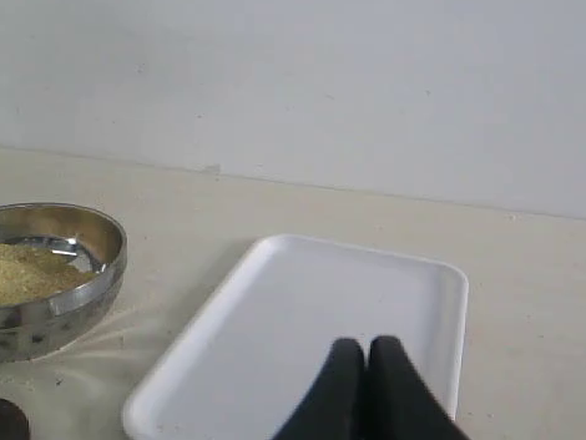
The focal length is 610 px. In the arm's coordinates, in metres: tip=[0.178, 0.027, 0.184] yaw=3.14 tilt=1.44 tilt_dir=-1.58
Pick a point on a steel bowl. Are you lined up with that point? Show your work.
Steel bowl: at (26, 330)
Spot straight below the gripper: below the picture
Gap right in the picture ≈ -0.192 m
Gap up in the picture ≈ 0.209 m
Picture right, in the arm's axes = (cos(yaw), sin(yaw)) = (cos(3.14), sin(3.14)) = (-1.000, 0.002)
Picture up, in the arm's axes = (-sin(yaw), cos(yaw)) = (-0.002, -1.000)
Move = gap right × picture right + gap up × picture up = -0.192 × (-1.000, 0.002) + 0.209 × (-0.002, -1.000) = (0.192, -0.209) m
New position = tip + move = (0.178, 0.027) + (0.192, -0.209) = (0.370, -0.182) m
Length of the move = √(0.192² + (-0.209)²) = 0.284 m
Lined up (within 0.02 m)? 0.284 ≥ 0.02, so no
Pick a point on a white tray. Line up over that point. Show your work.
White tray: at (228, 383)
Spot straight below the gripper: below the picture
Gap right in the picture ≈ -0.076 m
Gap up in the picture ≈ 0.220 m
Picture right, in the arm's axes = (cos(yaw), sin(yaw)) = (cos(3.14), sin(3.14)) = (-1.000, 0.002)
Picture up, in the arm's axes = (-sin(yaw), cos(yaw)) = (-0.002, -1.000)
Move = gap right × picture right + gap up × picture up = -0.076 × (-1.000, 0.002) + 0.220 × (-0.002, -1.000) = (0.076, -0.220) m
New position = tip + move = (0.178, 0.027) + (0.076, -0.220) = (0.254, -0.193) m
Length of the move = √(0.076² + (-0.220)²) = 0.233 m
Lined up before moving (within 0.02 m)? 0.233 ≥ 0.02, so no
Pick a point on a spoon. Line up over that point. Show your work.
Spoon: at (1, 423)
Spot straight below the gripper: below the picture
Gap right in the picture ≈ -0.193 m
Gap up in the picture ≈ 0.166 m
Picture right, in the arm's axes = (cos(yaw), sin(yaw)) = (cos(3.14), sin(3.14)) = (-1.000, 0.002)
Picture up, in the arm's axes = (-sin(yaw), cos(yaw)) = (-0.002, -1.000)
Move = gap right × picture right + gap up × picture up = -0.193 × (-1.000, 0.002) + 0.166 × (-0.002, -1.000) = (0.193, -0.166) m
New position = tip + move = (0.178, 0.027) + (0.193, -0.166) = (0.371, -0.139) m
Length of the move = √(0.193² + (-0.166)²) = 0.255 m
Lined up before moving (within 0.02 m)? 0.255 ≥ 0.02, so no
